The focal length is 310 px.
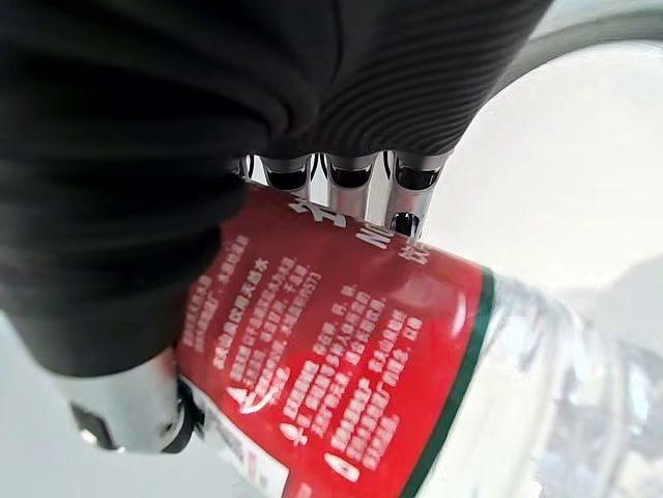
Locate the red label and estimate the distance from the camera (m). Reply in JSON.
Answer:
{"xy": [332, 363], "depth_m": 0.072}

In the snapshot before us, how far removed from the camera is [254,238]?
85 mm

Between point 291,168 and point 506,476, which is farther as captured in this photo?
point 291,168

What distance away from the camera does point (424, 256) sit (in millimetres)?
85

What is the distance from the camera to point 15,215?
43 mm

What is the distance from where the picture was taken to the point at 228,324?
0.258ft

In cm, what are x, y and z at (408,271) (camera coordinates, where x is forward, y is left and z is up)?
(8.0, -2.2, -0.2)

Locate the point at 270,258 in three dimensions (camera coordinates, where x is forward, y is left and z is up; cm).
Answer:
(8.2, 1.4, 0.1)

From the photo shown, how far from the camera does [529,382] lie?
2.68 inches

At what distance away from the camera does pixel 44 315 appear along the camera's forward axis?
55 mm

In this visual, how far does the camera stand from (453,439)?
67 millimetres

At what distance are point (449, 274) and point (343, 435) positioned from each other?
4.6 centimetres

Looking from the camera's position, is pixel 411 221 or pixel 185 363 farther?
pixel 411 221

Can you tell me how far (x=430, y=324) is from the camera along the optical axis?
7.3 centimetres

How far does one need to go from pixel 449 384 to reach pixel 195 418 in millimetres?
70

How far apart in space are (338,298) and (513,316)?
4.2 cm
